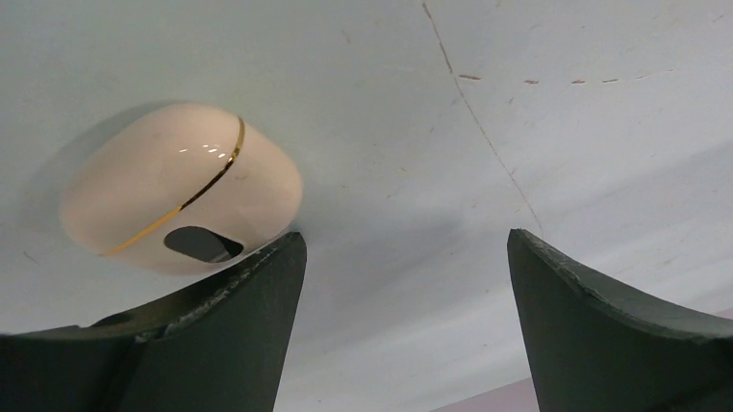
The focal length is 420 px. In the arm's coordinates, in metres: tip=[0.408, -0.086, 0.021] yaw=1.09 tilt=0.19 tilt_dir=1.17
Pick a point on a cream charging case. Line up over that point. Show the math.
Cream charging case: at (181, 197)
Spot straight below the gripper: (401, 219)
Gap right in the picture ≈ -0.053 m
Gap up in the picture ≈ 0.054 m
Picture right, in the arm's axes = (cos(yaw), sin(yaw)) = (cos(1.09), sin(1.09)) = (0.462, 0.887)
Picture up, in the arm's axes = (-sin(yaw), cos(yaw)) = (-0.887, 0.462)
Move = gap right × picture right + gap up × picture up = -0.053 × (0.462, 0.887) + 0.054 × (-0.887, 0.462) = (-0.072, -0.022) m
Target = tip + move = (0.408, -0.086) + (-0.072, -0.022) = (0.336, -0.108) m
Distance to move = √((-0.072)² + (-0.022)²) = 0.075 m
Already lined up (within 0.02 m)? 0.075 ≥ 0.02, so no
